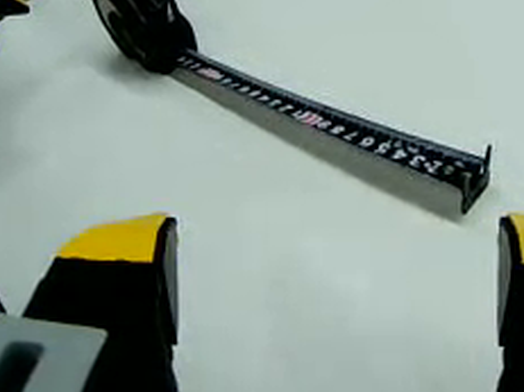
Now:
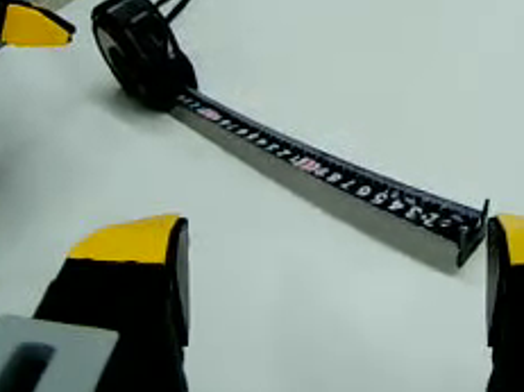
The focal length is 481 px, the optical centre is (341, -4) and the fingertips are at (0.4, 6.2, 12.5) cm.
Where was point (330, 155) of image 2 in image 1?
[332, 108]
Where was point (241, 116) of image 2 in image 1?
[243, 75]
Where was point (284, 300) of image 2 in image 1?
[285, 262]
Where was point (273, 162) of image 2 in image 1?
[276, 117]
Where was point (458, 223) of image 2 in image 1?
[461, 170]
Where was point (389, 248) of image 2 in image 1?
[392, 197]
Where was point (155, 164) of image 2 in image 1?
[157, 125]
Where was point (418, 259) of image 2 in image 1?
[422, 207]
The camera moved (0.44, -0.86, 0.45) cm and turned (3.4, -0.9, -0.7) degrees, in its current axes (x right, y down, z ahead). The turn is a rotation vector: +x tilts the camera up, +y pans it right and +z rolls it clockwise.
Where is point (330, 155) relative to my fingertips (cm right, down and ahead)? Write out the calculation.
Same point in image 1: (332, 108)
Lens distortion: too large to triangulate
Depth by eye ~ 25.0 cm
Right of the camera ~ -0.6 cm
Down from the camera ~ 8.6 cm
From the fingertips = (right, down, depth) - fingertips = (-0.6, 8.6, 25.0) - (0.4, 6.2, 12.5) = (-1.0, 2.4, 12.5) cm
Is that point where the fingertips would close? no
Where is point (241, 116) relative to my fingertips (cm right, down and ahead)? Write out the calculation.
Same point in image 1: (243, 75)
Lens distortion: too large to triangulate
Depth by eye ~ 30.0 cm
Right of the camera ~ -6.4 cm
Down from the camera ~ 7.8 cm
From the fingertips = (right, down, depth) - fingertips = (-6.4, 7.8, 30.0) - (0.4, 6.2, 12.5) = (-6.8, 1.6, 17.5) cm
Is that point where the fingertips would close? no
